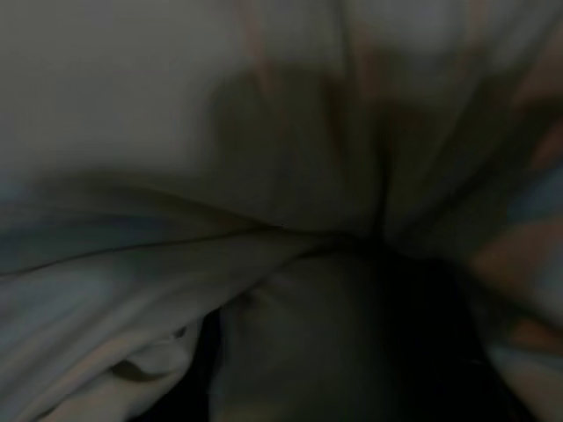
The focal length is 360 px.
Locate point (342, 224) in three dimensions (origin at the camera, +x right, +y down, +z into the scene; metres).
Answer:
(0.013, 0.003, 0.081)

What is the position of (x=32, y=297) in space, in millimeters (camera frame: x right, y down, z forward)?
(-55, 19, 78)

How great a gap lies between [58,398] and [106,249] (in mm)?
32

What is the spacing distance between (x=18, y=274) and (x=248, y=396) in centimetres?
5.7

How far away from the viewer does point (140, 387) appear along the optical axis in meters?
0.071

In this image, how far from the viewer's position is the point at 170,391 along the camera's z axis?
7.1cm

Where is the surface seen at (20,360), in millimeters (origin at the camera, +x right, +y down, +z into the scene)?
(-55, 31, 74)

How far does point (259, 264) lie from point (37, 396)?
54mm

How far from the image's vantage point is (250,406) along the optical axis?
71 mm

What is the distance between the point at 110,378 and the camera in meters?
0.073

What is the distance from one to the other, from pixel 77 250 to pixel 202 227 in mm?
29

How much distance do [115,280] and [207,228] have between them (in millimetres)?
23

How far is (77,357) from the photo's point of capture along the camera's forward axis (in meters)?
0.073

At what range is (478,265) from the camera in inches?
2.81

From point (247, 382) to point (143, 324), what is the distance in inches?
1.03

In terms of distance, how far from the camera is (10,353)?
74 millimetres

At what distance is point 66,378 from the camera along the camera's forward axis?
7.3 centimetres

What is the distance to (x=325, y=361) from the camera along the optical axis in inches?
3.11
